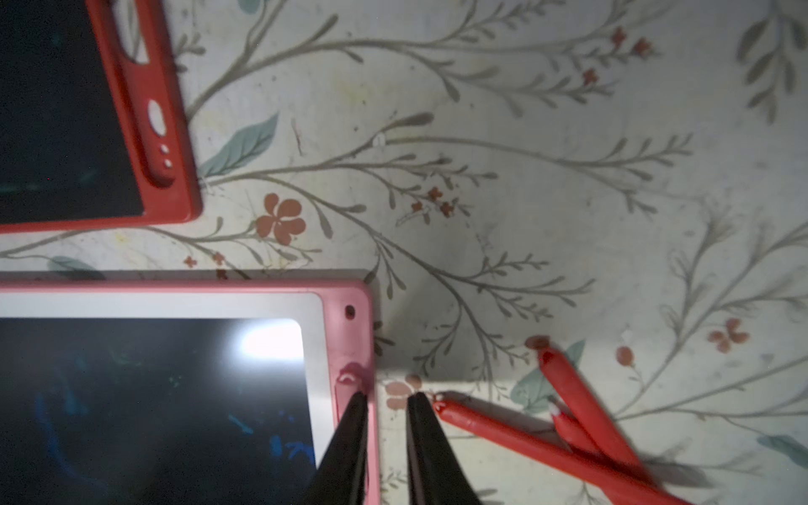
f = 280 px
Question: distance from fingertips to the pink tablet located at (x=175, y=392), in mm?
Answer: The gap is 80mm.

